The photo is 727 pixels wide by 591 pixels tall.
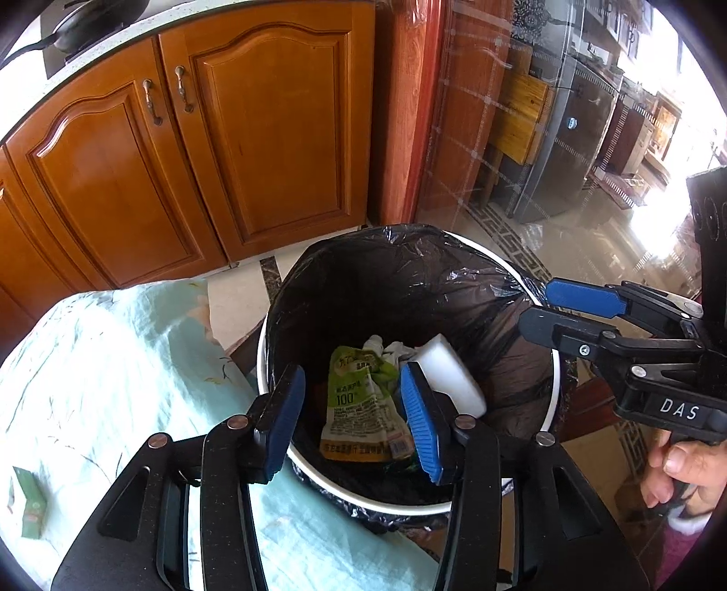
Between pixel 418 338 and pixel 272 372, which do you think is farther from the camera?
pixel 418 338

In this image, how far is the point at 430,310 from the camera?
273 mm

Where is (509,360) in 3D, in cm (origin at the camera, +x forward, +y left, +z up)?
(20.9, -13.7, -5.3)

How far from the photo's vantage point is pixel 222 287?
0.821 metres

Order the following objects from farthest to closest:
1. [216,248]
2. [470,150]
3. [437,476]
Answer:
[216,248] > [470,150] > [437,476]

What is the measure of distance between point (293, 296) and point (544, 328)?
15.1 centimetres

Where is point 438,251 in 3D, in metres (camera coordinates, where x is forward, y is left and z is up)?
(0.218, -0.072, 0.038)

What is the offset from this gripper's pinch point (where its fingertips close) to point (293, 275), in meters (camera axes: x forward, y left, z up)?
(0.051, 0.037, 0.050)

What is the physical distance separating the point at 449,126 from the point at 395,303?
41.4 cm

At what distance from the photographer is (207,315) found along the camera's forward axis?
10.46 inches

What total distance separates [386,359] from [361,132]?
588mm

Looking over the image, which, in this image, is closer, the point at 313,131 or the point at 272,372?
the point at 272,372

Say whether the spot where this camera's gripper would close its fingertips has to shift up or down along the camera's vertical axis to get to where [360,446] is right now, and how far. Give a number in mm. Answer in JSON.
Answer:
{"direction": "down", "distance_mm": 76}

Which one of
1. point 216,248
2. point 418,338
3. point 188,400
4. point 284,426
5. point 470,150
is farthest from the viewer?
point 216,248

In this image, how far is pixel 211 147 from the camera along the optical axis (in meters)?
0.503

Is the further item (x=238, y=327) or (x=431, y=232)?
(x=238, y=327)

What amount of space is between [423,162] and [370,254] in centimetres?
48.2

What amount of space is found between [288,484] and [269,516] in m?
0.025

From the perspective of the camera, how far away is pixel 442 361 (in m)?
0.219

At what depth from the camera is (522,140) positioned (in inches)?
27.37

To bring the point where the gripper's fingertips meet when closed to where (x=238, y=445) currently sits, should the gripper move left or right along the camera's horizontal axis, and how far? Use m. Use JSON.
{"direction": "left", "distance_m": 0.031}

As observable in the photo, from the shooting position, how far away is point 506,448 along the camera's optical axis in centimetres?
6.6

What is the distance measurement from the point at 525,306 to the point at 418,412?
0.495 ft

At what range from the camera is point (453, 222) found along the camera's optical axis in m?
0.561

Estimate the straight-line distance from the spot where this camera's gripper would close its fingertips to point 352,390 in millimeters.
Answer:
115

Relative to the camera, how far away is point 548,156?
0.685 metres

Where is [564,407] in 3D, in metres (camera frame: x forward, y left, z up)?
(0.133, -0.140, -0.071)
